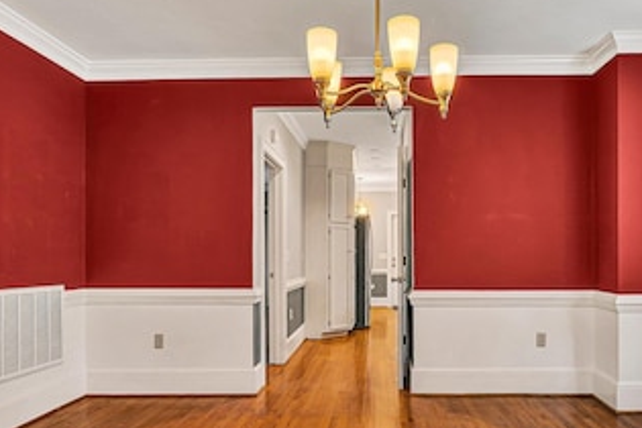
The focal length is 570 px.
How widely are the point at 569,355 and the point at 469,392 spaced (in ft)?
2.84

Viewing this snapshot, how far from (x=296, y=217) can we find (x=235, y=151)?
2.69m

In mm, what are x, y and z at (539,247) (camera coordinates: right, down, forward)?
(1783, 272, 4423)

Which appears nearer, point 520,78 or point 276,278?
point 520,78

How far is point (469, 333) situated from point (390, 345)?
110 inches

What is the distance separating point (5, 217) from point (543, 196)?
3.83 m

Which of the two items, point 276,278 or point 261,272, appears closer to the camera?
point 261,272

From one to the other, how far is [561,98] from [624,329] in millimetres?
1894

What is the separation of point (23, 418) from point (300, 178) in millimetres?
4472

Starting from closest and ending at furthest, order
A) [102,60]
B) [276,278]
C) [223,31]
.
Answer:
[223,31] < [102,60] < [276,278]

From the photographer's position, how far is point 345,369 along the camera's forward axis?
5742mm

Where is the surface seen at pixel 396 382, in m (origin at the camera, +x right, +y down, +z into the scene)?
(0.70, 1.53, 5.09)

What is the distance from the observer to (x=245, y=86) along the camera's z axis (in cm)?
494

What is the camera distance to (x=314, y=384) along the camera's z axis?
5150 millimetres

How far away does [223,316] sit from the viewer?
15.9 feet

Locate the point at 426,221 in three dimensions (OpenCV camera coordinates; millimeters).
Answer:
(891, 61, 4633)

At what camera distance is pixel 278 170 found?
20.3 feet

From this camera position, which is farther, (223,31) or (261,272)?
(261,272)

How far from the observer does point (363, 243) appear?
912cm

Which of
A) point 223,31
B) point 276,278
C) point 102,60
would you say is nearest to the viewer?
point 223,31

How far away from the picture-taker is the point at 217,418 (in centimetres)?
418

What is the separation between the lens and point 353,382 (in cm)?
517

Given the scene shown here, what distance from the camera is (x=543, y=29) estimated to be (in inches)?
152
